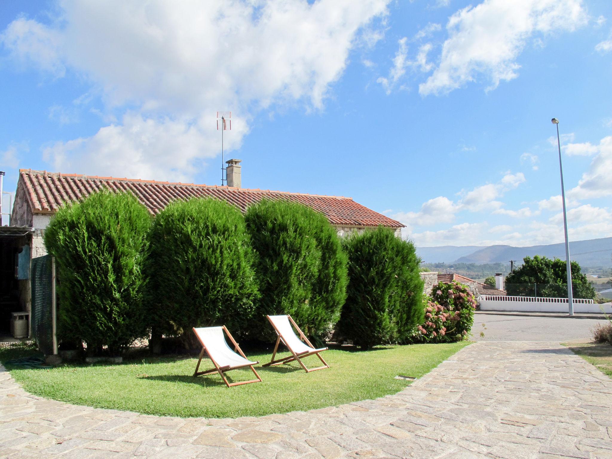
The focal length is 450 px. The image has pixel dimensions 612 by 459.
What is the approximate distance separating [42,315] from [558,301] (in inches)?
1227

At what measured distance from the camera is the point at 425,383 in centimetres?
666

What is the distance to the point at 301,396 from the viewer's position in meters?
5.62

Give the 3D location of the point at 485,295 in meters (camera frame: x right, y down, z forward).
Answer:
(13.97, 5.12, 34.78)

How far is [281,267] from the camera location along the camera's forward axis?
31.3ft

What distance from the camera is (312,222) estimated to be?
1016 cm

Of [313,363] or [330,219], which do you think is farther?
[330,219]

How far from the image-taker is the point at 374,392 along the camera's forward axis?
5.97m

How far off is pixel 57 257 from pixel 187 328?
2.70 metres

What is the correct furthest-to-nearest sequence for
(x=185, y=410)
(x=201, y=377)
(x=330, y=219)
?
(x=330, y=219) > (x=201, y=377) > (x=185, y=410)

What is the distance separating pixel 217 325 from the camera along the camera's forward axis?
30.2 ft

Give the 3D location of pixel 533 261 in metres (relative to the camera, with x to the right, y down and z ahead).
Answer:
(18.89, 2.67, 37.06)

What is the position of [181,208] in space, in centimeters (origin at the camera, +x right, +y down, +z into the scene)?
(-247, -42, 884)

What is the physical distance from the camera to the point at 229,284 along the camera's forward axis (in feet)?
28.5

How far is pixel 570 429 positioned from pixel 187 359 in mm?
6465

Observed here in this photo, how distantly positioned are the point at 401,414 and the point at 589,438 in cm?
180

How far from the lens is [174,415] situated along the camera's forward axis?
4844 millimetres

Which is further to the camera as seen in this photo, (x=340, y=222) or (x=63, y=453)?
(x=340, y=222)

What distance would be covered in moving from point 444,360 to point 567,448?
5.01 metres

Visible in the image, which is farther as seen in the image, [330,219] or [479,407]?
[330,219]

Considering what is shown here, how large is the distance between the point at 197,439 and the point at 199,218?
5.16 m

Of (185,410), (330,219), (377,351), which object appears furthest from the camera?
(330,219)

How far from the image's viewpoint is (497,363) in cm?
850
